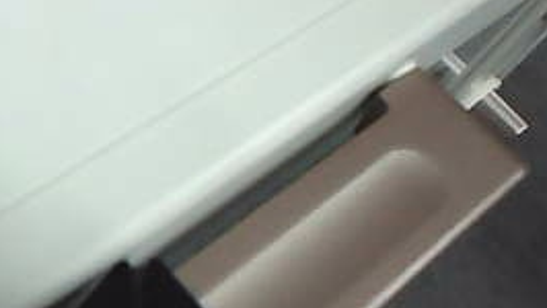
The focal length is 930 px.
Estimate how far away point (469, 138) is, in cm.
16.0
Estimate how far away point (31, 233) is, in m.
0.118
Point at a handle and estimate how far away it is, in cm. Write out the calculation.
Location: (373, 226)
Edges: (306, 174), (404, 282)
Span in pixels = sqrt((404 - 306)**2 + (282 - 174)**2) = 146 px
Physical span ~ 2.1 cm
Depth = focal length * physical span / span in pixels = 930 * 2.1 / 146 = 13.4 cm
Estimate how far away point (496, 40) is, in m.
0.236
